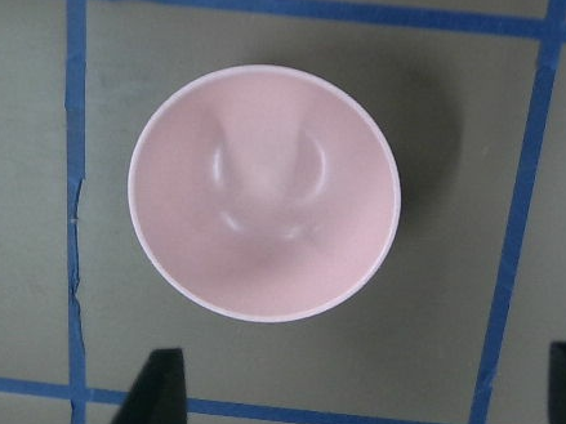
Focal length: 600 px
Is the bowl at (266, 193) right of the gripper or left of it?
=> Left
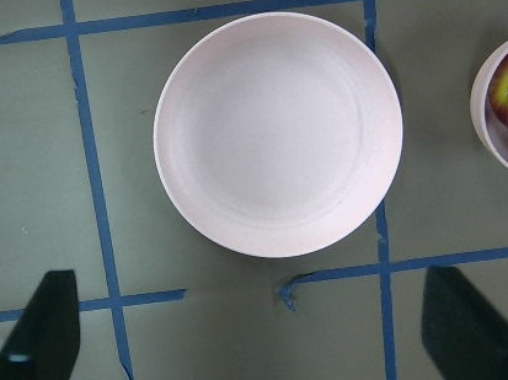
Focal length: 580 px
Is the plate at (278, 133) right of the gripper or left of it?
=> Right
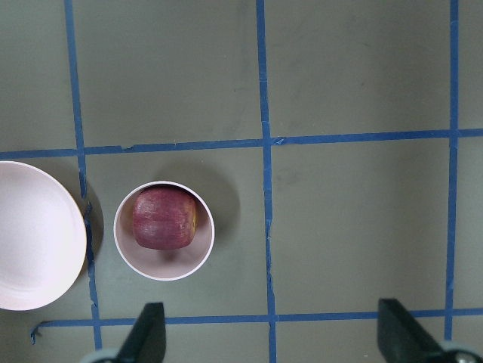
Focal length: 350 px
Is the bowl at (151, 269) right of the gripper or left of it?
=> Left
